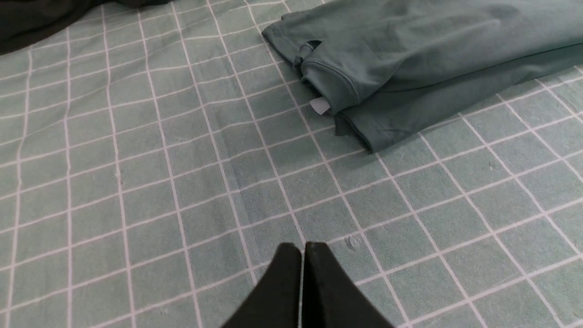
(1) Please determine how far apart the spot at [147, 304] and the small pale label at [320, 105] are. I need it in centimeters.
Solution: 22.4 cm
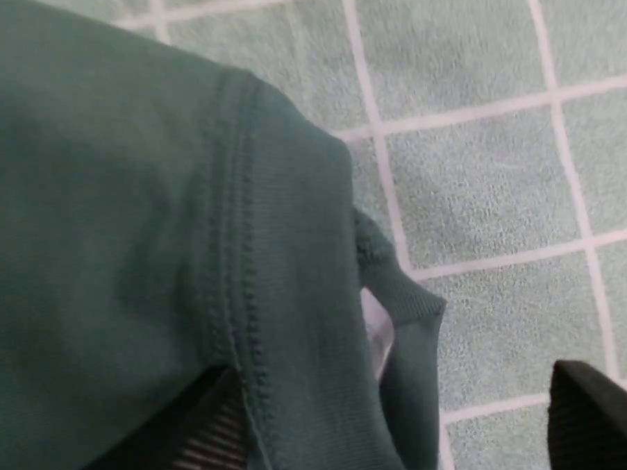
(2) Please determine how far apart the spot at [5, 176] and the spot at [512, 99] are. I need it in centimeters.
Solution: 11.2 cm
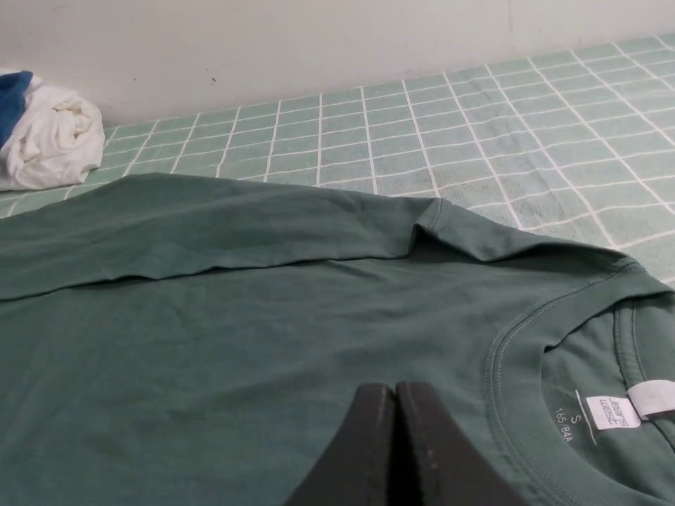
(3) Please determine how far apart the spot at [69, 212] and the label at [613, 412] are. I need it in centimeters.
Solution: 47.0 cm
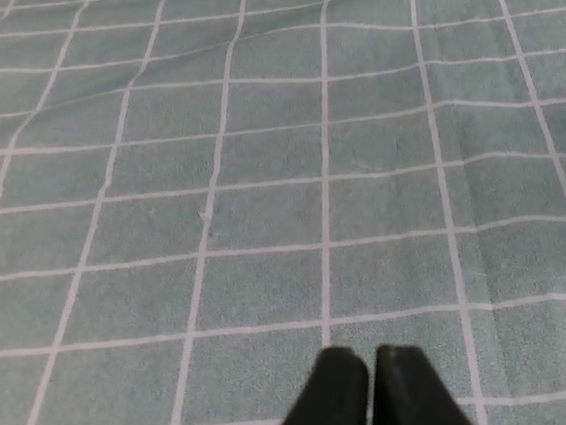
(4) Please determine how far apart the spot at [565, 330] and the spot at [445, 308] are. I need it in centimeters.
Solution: 4.0 cm
